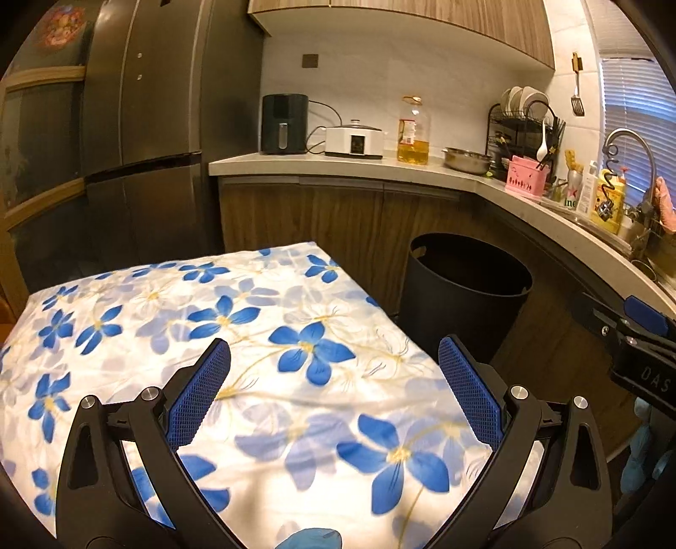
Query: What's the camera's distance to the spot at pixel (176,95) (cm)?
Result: 58.2 cm
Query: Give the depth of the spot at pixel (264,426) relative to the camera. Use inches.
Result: 7.8 in
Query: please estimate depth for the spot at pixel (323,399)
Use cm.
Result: 23.3 cm
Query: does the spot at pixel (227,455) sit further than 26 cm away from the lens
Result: No
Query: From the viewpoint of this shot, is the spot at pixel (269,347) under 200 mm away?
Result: No
